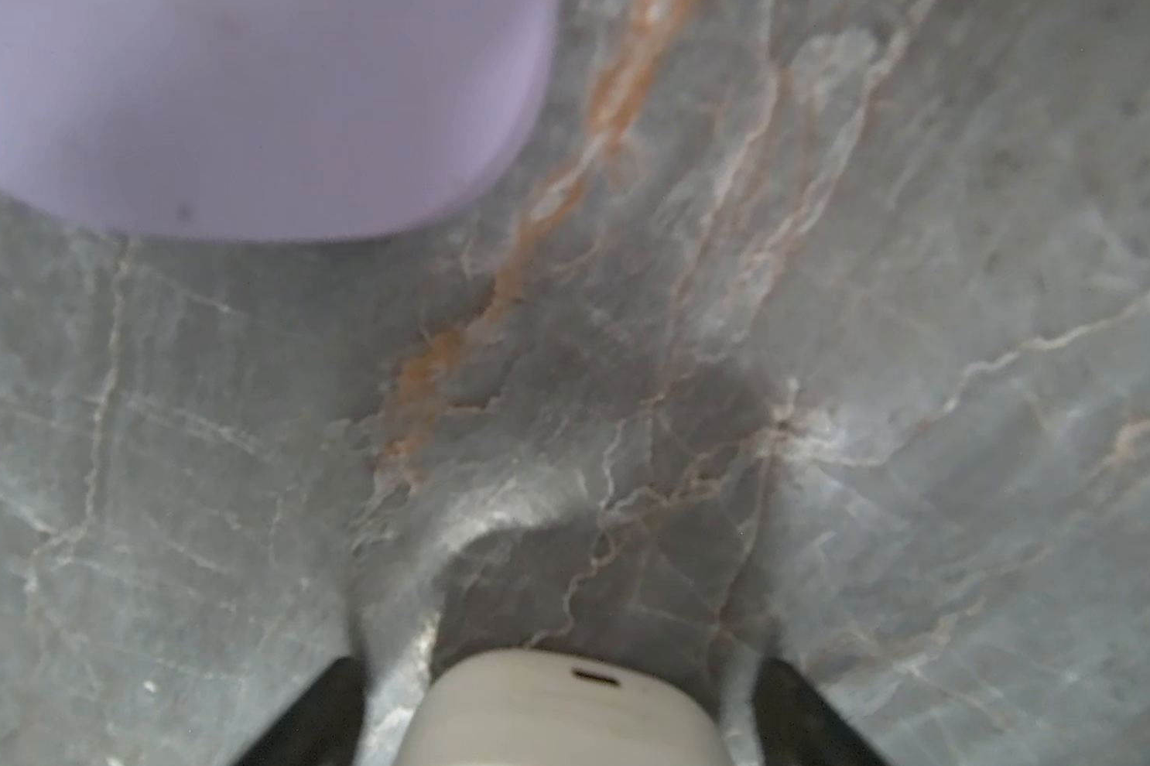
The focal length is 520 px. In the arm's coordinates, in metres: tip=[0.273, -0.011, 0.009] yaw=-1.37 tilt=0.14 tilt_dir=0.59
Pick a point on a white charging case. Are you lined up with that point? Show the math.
White charging case: at (562, 757)
Where the gripper would land: (558, 685)
Error right in the image: about 0.002 m
Error up in the image: about 0.008 m (as if seen from straight overhead; perspective puts the point's pixel below the landing spot)
Image right, in the arm's axes = (cos(yaw), sin(yaw)) = (cos(-1.37), sin(-1.37)) = (0.199, -0.980)
Image up, in the arm's axes = (-sin(yaw), cos(yaw)) = (0.980, 0.199)
Move = error right * image right + error up * image up = 0.002 * (0.199, -0.980) + 0.008 * (0.980, 0.199) = (0.008, 0.000) m
Goal = tip + move = (0.273, -0.011) + (0.008, 0.000) = (0.281, -0.011) m
Length of the move = sqrt(0.008^2 + 0.000^2) = 0.008 m
Lined up (within 0.02 m)? 0.008 < 0.02, so yes
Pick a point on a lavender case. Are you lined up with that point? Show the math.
Lavender case: at (200, 75)
Where the gripper would land: (558, 685)
Error right in the image: about -0.029 m
Error up in the image: about 0.088 m
Image right, in the arm's axes = (cos(yaw), sin(yaw)) = (cos(-1.37), sin(-1.37)) = (0.199, -0.980)
Image up, in the arm's axes = (-sin(yaw), cos(yaw)) = (0.980, 0.199)
Move = error right * image right + error up * image up = -0.029 * (0.199, -0.980) + 0.088 * (0.980, 0.199) = (0.080, 0.046) m
Goal = tip + move = (0.273, -0.011) + (0.080, 0.046) = (0.353, 0.035) m
Length of the move = sqrt(0.080^2 + 0.046^2) = 0.092 m
Lined up (within 0.02 m)? 0.092 >= 0.02, so no
